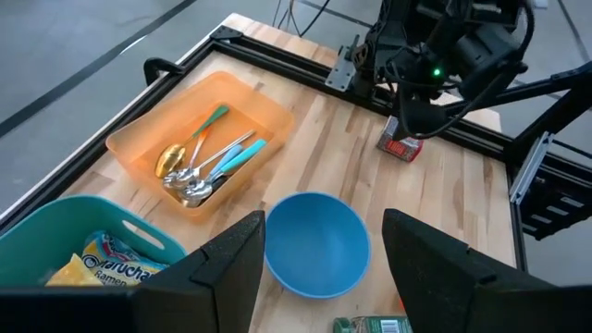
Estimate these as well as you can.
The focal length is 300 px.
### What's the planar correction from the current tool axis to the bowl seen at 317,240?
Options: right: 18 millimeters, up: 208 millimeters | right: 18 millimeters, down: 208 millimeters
right: 18 millimeters, down: 208 millimeters

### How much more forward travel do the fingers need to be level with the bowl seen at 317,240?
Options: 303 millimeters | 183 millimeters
303 millimeters

